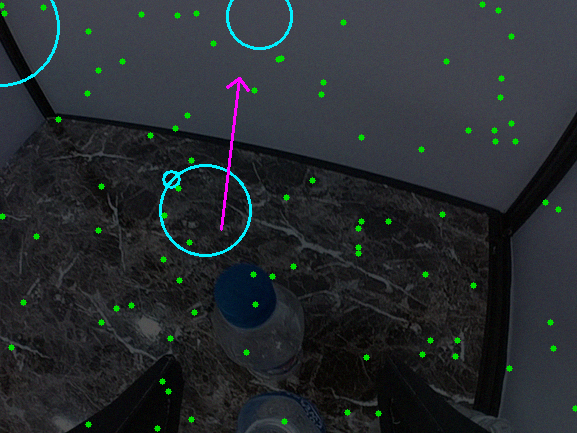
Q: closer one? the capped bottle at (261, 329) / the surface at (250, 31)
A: capped bottle at (261, 329)
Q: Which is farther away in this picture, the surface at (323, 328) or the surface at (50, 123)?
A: surface at (50, 123)
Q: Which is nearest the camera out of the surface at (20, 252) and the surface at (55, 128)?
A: surface at (20, 252)
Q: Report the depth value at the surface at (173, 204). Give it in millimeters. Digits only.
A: 480
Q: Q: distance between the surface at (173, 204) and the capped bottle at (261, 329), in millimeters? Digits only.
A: 369
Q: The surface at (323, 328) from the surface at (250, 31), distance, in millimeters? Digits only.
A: 410
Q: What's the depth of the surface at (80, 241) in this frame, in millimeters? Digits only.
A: 449
